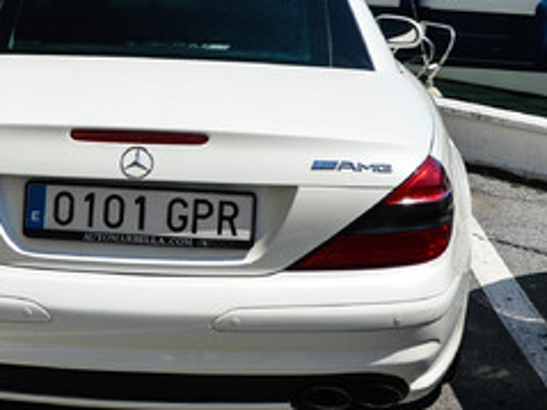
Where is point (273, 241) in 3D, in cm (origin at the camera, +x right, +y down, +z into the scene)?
(0, 9, 325)

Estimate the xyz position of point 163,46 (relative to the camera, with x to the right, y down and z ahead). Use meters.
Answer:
(-0.32, -0.47, 3.98)

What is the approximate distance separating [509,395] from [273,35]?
53.9 inches

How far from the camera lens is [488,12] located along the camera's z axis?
43.9 feet

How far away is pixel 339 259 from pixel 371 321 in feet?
0.54

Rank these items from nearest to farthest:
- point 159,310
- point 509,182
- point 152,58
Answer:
point 159,310, point 152,58, point 509,182

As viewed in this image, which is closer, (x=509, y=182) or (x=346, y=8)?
(x=346, y=8)

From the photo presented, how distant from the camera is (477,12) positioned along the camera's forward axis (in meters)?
13.5

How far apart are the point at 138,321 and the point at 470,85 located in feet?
36.7

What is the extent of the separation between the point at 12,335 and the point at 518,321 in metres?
2.42

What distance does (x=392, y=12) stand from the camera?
46.3 feet

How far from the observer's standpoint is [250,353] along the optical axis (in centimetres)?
324

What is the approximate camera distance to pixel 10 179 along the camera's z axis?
3234 millimetres

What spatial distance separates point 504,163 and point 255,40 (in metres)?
3.98

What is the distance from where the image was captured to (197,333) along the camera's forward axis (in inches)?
126

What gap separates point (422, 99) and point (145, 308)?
1122 millimetres

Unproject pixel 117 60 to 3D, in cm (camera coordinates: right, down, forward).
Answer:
(-44, -41, 384)

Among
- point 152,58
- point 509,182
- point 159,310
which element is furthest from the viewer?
point 509,182

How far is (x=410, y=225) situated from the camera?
334 cm

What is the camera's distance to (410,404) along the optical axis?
3499mm

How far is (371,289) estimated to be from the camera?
329 centimetres

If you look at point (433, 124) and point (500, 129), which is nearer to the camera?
point (433, 124)
